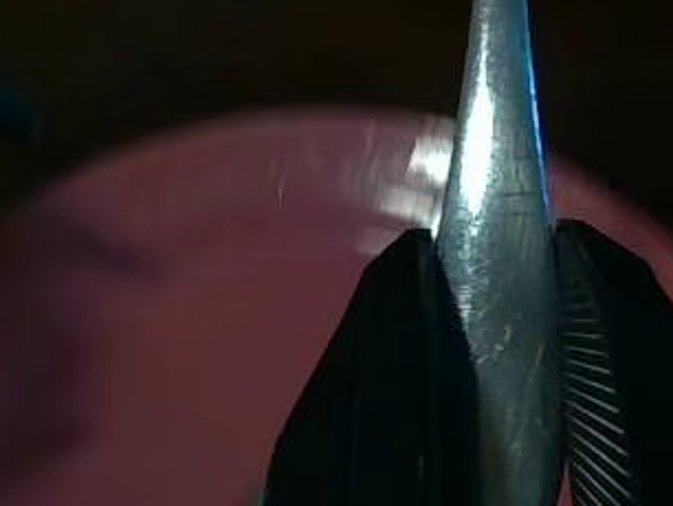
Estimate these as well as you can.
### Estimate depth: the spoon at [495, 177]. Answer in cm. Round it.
The depth is 10 cm.

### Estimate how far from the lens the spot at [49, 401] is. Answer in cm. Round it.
Its depth is about 22 cm.

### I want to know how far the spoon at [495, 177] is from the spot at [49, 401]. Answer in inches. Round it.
~6 in

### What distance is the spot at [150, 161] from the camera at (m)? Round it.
The spot at [150, 161] sits about 0.25 m away.

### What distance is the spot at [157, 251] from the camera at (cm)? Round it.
It's 24 cm away.

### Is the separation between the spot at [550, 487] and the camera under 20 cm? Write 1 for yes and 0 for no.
1

